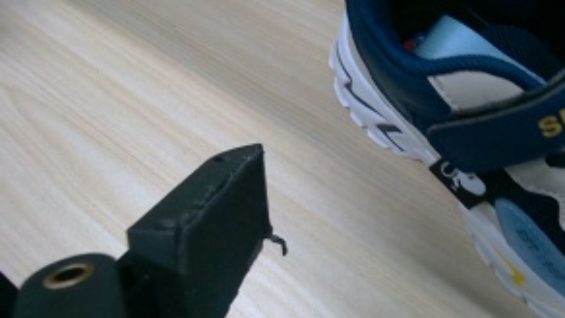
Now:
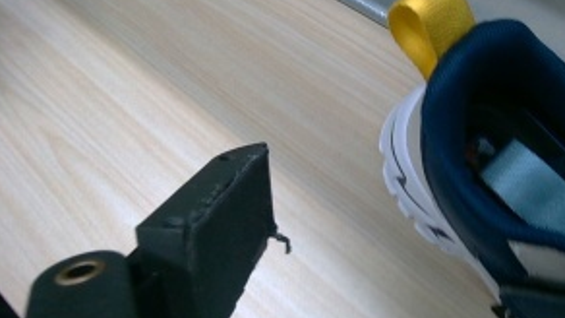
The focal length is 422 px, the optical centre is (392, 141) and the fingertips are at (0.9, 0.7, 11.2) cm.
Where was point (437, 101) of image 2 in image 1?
out of view
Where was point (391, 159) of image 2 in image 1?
[340, 70]
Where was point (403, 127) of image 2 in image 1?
[344, 34]
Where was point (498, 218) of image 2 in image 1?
[417, 60]
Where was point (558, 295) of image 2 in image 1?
[475, 117]
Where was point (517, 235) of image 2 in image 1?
[435, 69]
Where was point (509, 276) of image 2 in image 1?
[436, 118]
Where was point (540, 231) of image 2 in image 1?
[455, 58]
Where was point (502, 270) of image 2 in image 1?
[430, 117]
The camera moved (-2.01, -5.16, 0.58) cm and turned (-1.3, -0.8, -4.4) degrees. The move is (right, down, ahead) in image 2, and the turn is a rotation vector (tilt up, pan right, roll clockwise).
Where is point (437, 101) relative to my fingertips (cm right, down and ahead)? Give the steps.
In image 1: out of view, so can't triangulate
Depth by eye ≈ 13.3 cm
Right of the camera = (x − centre x) × depth ÷ focal length = (437 − 392) × 13.3 ÷ 422 = 1.4 cm
Down from the camera = (y − centre y) × depth ÷ focal length = (101 − 141) × 13.3 ÷ 422 = -1.3 cm
Offset = (right, down, depth) − fingertips = (1.4, -1.3, 13.3) − (0.9, 0.7, 11.2) = (0.5, -2.0, 2.1) cm
Between the fingers? no
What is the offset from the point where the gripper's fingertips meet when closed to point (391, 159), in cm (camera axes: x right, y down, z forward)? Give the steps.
In image 1: (340, 70)
Lens distortion: small
With the camera's turn undone = (340, 70) rotated by (1.3, 0.8, 4.4) degrees = (352, 57)
Disparity in y = 57 − 159 = -102 px
Pixels from centre = 57 − 141 = -84 px
Depth = (focal length × move down − pixels from centre × move ahead) ÷ disparity = (422 × (-5.16) − (-84) × 0.58) ÷ (-102) = (-2177.52 − (-48.72)) ÷ (-102) = -2128.8 ÷ (-102) = 20.9 cm
Right of the camera = (x − centre x) × depth ÷ focal length = (391 − 392) × 20.9 ÷ 422 = 0.0 cm
Down from the camera = (y − centre y) × depth ÷ focal length = (159 − 141) × 20.9 ÷ 422 = 0.9 cm
Offset = (right, down, depth) − fingertips = (0.0, 0.9, 20.9) − (0.9, 0.7, 11.2) = (-0.9, 0.2, 9.7) cm
Between the fingers? no
